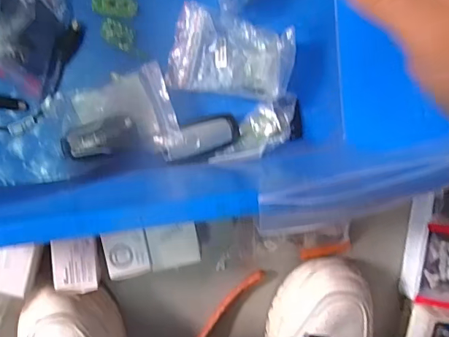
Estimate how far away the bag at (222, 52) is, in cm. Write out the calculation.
Edge pixels: (173, 43), (292, 72)
True span ~ 11.3 cm
Span in pixels = sqrt((292 - 173)**2 + (72 - 43)**2) = 122 px
Focal length ~ 450 px
Depth = focal length * true span / span in pixels = 450 * 11.3 / 122 = 41.7 cm
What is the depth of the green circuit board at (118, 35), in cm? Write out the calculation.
Edge pixels: (118, 19), (118, 50)
True span ~ 2.8 cm
Span in pixels = 50 - 19 = 31 px
Depth = focal length * true span / span in pixels = 450 * 2.8 / 31 = 40.6 cm
